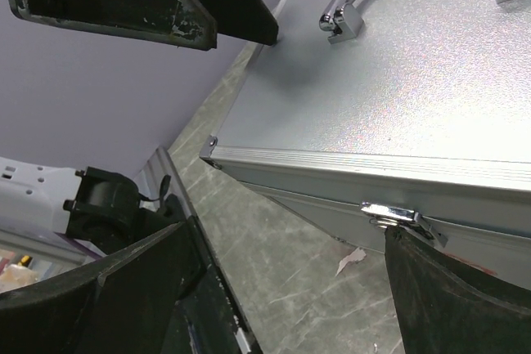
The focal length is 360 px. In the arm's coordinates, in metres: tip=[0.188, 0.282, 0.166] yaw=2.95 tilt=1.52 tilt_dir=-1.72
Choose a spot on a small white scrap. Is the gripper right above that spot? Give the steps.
Small white scrap: at (357, 255)
Where the gripper would land: (283, 233)
Offset right in the picture ≈ -0.053 m, ignoring height (the point only appears right of the landing spot because of the viewpoint)
Offset up in the picture ≈ 0.063 m, ignoring height (the point only appears below the landing spot because of the viewpoint)
Picture right, in the arm's axes = (cos(yaw), sin(yaw)) = (cos(2.95), sin(2.95)) = (-0.982, 0.190)
Picture up, in the arm's axes = (-sin(yaw), cos(yaw)) = (-0.190, -0.982)
Move = offset right × picture right + offset up × picture up = -0.053 × (-0.982, 0.190) + 0.063 × (-0.190, -0.982) = (0.040, -0.072) m
New position = tip + move = (0.188, 0.282) + (0.040, -0.072) = (0.228, 0.210) m
Distance to move = √(0.040² + (-0.072)²) = 0.082 m
Lined up (within 0.02 m)? 0.082 ≥ 0.02, so no
